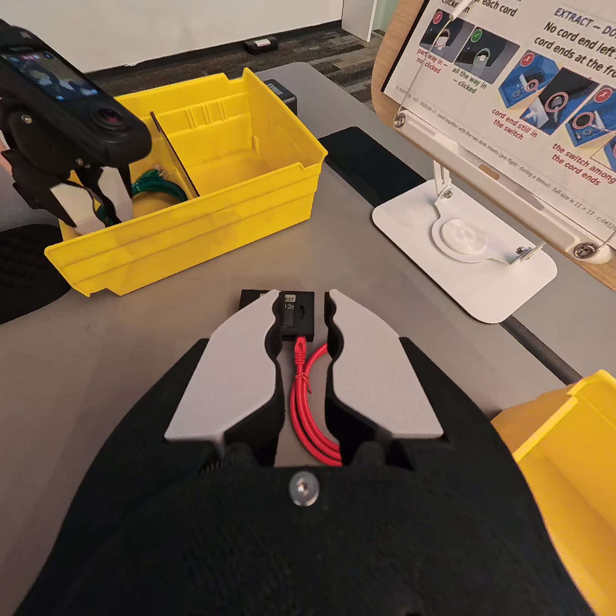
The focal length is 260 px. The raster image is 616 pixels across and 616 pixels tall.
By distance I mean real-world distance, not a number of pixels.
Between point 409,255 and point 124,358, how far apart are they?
1.194ft

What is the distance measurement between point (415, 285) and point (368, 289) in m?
0.063

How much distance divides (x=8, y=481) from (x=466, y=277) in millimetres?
516

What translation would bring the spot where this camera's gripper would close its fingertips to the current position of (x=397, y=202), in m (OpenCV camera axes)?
(0.140, -0.156, 0.253)

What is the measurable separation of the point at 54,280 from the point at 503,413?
1.658ft

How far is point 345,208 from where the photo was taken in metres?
0.393

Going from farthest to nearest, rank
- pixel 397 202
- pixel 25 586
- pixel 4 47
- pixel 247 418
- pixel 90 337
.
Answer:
1. pixel 397 202
2. pixel 90 337
3. pixel 25 586
4. pixel 4 47
5. pixel 247 418

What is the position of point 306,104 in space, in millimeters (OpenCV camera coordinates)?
(-3, -411, 522)

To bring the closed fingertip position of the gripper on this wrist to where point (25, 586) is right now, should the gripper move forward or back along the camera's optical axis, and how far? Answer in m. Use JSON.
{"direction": "forward", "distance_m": 0.050}

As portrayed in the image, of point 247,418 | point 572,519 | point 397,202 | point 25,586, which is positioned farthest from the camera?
point 397,202

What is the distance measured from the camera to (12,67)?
168 mm

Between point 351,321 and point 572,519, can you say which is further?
point 572,519

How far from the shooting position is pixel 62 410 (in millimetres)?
251

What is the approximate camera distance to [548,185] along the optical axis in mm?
197

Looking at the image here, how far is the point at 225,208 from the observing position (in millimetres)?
274

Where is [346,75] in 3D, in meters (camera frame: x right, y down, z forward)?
(0.319, -1.950, 2.171)

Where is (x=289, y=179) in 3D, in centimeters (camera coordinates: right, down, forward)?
(-2.1, -14.2, 28.7)

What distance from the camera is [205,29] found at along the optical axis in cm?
207.9

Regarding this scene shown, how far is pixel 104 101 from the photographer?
18.7 cm

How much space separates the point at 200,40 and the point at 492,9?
292.9cm

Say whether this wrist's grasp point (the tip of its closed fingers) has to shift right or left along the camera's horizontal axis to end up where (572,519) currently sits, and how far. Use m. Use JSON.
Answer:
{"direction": "right", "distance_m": 0.231}

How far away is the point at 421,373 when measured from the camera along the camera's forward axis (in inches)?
3.17

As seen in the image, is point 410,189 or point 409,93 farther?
point 410,189

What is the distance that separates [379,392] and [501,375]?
0.289 metres

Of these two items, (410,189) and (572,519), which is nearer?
(572,519)

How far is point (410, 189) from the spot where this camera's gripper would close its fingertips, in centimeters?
36.3

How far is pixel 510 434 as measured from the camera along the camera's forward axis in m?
0.190
